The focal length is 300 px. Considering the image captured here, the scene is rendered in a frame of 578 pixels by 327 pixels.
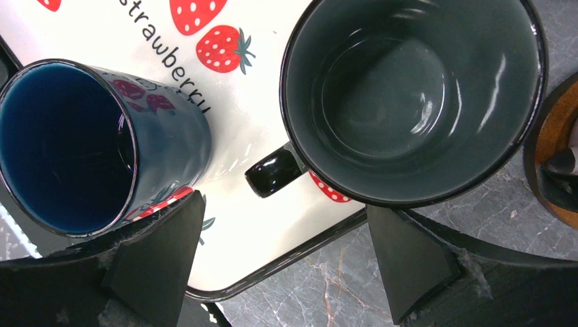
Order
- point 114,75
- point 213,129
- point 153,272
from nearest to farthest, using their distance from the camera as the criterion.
point 153,272, point 114,75, point 213,129

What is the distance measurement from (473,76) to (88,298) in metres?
0.157

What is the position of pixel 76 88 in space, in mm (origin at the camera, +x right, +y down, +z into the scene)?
(-120, -43, 166)

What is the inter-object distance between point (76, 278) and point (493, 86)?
0.473ft

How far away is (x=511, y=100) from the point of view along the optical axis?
104mm

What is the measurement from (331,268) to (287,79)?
0.157m

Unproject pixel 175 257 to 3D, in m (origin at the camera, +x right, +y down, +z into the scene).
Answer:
(-0.042, 0.035, 0.111)

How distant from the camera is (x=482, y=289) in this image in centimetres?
6.1

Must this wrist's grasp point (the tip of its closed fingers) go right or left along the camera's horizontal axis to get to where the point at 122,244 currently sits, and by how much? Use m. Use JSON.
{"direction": "left", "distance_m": 0.044}

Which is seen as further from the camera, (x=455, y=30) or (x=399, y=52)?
(x=399, y=52)

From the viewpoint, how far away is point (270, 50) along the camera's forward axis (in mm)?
199

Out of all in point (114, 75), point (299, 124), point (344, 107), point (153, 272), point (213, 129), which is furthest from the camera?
point (213, 129)

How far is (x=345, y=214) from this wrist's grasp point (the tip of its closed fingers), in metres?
0.068

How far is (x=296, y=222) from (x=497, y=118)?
14.0cm

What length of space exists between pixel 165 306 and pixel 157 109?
10.3cm

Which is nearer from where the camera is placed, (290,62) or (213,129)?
(290,62)

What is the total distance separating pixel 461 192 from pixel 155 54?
217 mm

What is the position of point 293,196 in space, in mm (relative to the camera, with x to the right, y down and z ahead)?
(4, 23, 212)

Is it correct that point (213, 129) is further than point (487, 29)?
Yes

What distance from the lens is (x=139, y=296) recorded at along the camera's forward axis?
0.084 meters

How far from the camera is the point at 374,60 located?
17.1cm

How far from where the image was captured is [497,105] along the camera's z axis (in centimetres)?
11.1

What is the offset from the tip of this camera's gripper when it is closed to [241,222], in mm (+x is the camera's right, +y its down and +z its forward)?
(-33, 27, 75)

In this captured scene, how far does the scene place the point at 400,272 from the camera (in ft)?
0.346

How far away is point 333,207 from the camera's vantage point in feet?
0.672

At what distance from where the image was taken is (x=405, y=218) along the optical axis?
0.343 feet

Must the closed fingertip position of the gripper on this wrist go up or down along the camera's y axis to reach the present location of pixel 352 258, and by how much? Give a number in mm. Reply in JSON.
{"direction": "down", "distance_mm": 52}
